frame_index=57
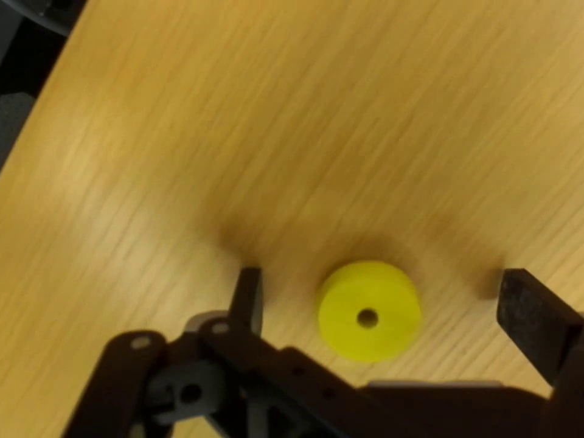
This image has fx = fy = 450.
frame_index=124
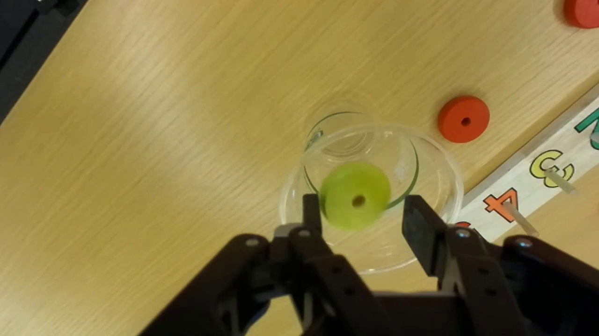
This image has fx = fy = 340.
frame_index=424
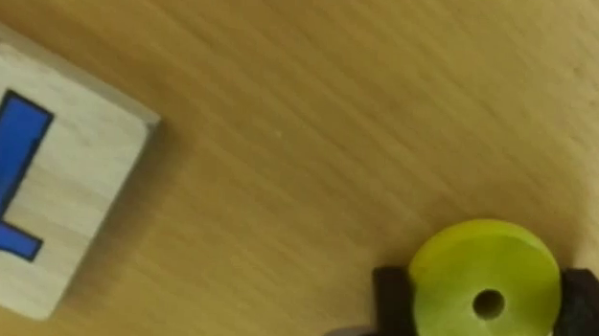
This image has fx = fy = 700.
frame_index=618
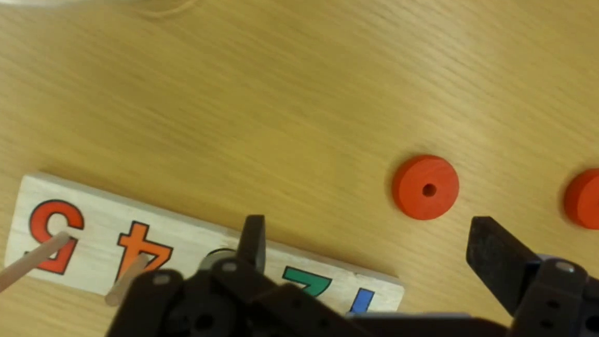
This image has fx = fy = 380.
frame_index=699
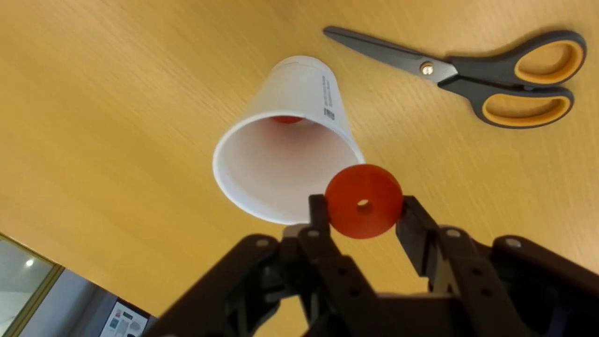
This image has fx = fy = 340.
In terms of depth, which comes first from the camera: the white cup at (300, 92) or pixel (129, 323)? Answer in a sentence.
Checking the white cup at (300, 92) against pixel (129, 323), the one with less depth is the white cup at (300, 92).

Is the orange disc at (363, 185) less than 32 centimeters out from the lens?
yes

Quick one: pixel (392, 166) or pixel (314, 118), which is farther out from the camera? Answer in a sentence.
Of pixel (314, 118) and pixel (392, 166), the more remote from the camera is pixel (392, 166).

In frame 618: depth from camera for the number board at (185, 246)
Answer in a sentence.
From the lens, the number board at (185, 246) is about 20.4 centimeters away.

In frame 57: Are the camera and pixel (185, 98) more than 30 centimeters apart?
no

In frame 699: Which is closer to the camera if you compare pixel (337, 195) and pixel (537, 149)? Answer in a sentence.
Of pixel (337, 195) and pixel (537, 149), the one in front from the camera's view is pixel (337, 195).

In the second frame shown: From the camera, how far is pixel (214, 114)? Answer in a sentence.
From where the picture was taken, pixel (214, 114) is about 26.4 centimeters away.

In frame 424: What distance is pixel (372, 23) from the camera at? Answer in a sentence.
Pixel (372, 23) appears at a camera distance of 15.3 centimeters.

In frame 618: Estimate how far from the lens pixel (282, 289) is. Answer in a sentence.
The depth at pixel (282, 289) is 9.6 centimeters.

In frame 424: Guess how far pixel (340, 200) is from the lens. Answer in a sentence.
The z-distance from the camera to pixel (340, 200) is 16.4 centimeters.

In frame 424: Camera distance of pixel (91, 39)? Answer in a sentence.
The range from the camera to pixel (91, 39) is 15.5 centimeters.

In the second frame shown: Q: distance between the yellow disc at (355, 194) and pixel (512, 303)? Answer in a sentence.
Going straight from the yellow disc at (355, 194) to pixel (512, 303) covers 8.7 centimeters.

